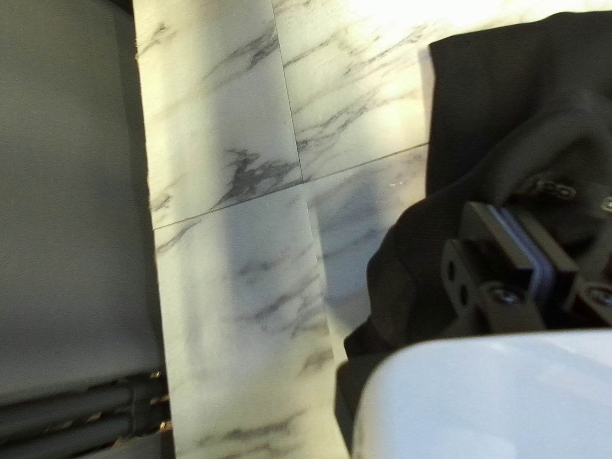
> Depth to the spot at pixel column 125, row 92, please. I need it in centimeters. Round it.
It's roughly 49 cm from the lens.
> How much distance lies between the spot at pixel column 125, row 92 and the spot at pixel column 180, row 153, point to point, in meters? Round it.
Close to 0.13 m.
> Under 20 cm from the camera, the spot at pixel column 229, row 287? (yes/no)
No.
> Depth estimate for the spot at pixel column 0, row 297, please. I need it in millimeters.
Roughly 307 mm from the viewpoint.
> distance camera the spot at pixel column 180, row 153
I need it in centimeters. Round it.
It's about 43 cm away.
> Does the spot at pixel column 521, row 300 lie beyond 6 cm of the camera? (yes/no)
Yes.
